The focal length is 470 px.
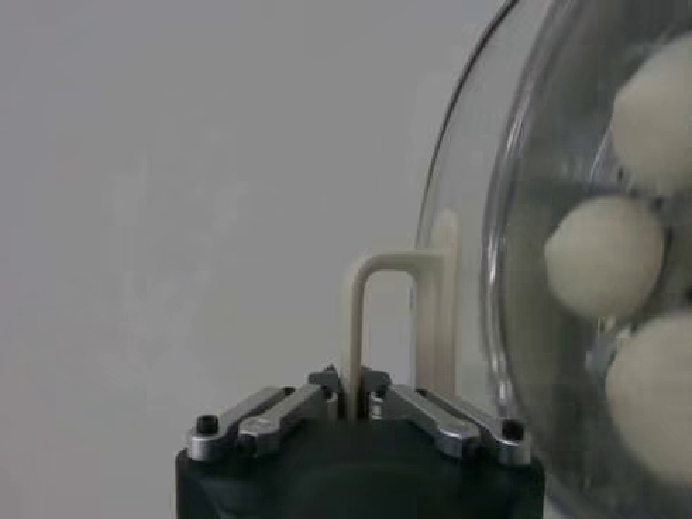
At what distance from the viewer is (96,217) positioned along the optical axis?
0.501m

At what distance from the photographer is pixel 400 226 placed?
53.4 cm

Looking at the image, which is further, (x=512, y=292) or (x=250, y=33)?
(x=250, y=33)

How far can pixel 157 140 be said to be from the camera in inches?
20.07

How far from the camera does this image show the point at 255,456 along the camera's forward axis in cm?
14.9

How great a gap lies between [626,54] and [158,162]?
1.449ft

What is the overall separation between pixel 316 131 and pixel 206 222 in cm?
16.1

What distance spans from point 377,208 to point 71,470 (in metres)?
0.444

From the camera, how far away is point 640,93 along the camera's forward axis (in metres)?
0.252

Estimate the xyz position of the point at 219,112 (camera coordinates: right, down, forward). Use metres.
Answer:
(-0.144, -0.166, 0.519)

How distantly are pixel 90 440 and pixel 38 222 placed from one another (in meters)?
0.246

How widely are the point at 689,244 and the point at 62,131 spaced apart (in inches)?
22.62

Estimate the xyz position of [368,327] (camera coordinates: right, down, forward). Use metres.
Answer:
(0.025, 0.078, 0.531)

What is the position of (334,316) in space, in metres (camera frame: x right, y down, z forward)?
(-0.013, 0.064, 0.524)

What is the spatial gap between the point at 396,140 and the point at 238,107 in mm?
183

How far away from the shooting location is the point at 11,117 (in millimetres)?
493

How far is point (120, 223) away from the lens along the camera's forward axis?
1.652ft

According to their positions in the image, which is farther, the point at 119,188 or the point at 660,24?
the point at 119,188

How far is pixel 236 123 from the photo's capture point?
0.521 m

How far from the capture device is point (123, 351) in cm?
50.0
